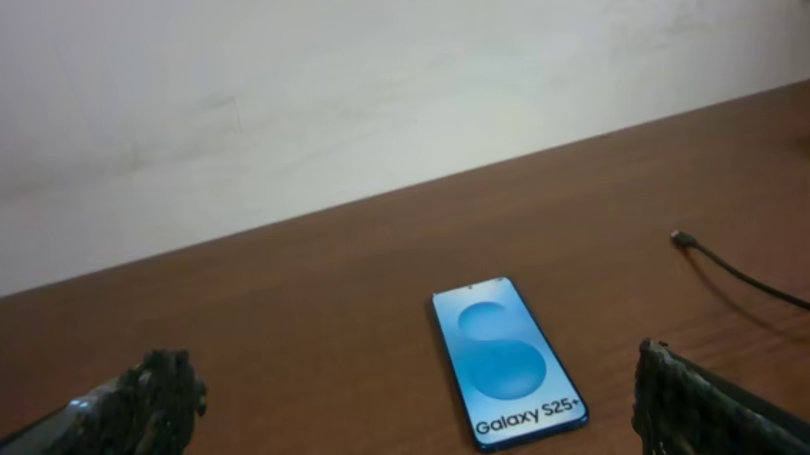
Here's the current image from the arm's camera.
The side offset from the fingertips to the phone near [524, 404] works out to 7.0cm right.
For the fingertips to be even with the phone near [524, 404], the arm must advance 14.8cm.
